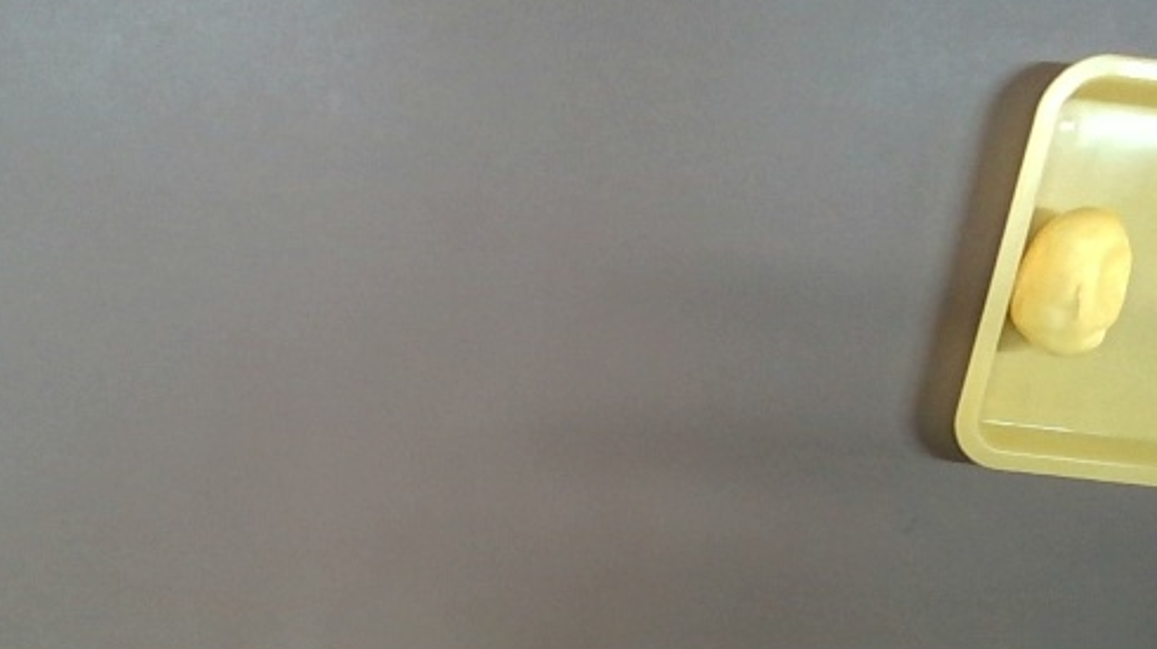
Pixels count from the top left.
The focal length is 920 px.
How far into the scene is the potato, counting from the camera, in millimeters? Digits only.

557

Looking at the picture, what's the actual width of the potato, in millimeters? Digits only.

65

